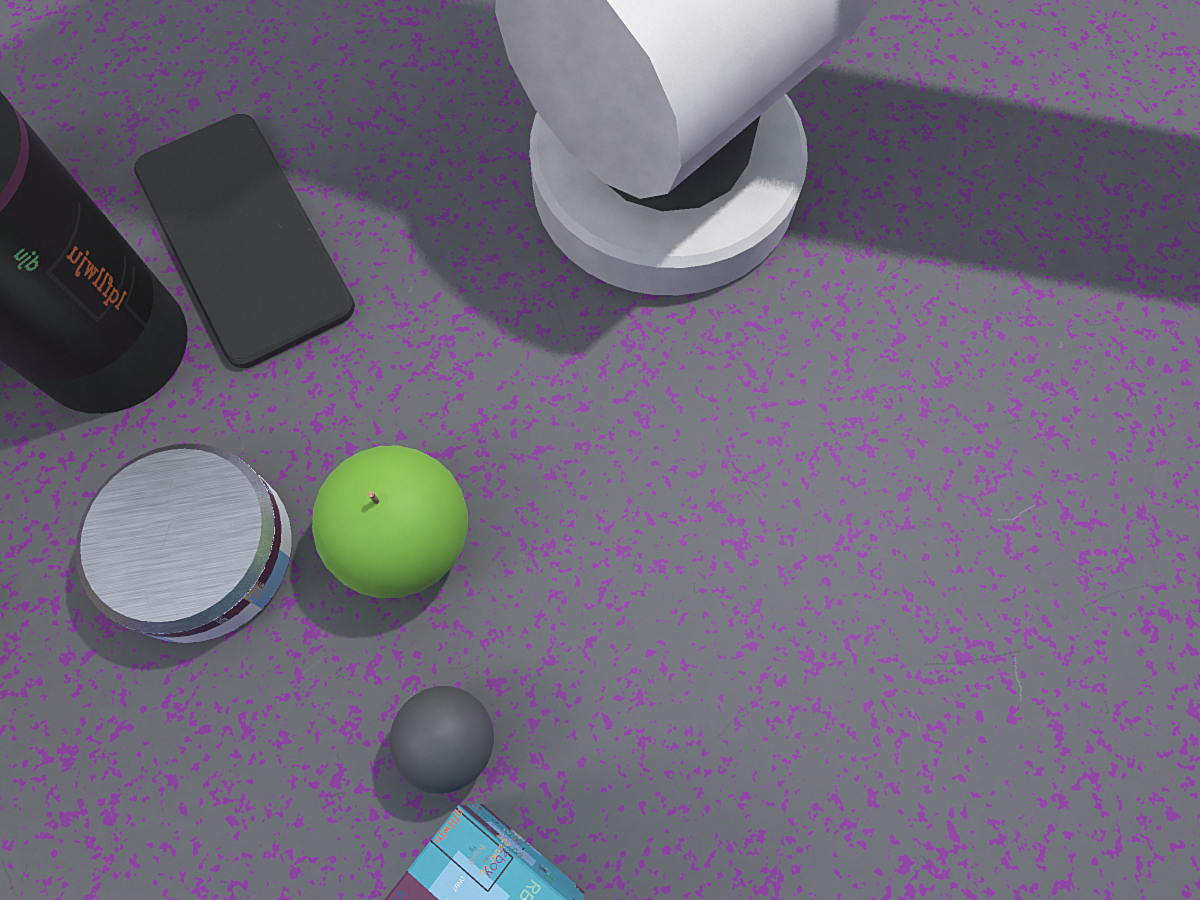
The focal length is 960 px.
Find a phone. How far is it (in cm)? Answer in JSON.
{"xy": [243, 240], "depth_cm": 49.2}
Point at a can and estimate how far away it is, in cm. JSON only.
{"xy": [183, 544], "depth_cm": 41.0}
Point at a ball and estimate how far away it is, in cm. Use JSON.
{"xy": [441, 739], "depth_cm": 37.7}
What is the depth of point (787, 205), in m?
0.47
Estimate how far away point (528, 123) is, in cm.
52.8
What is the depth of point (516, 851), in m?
0.34
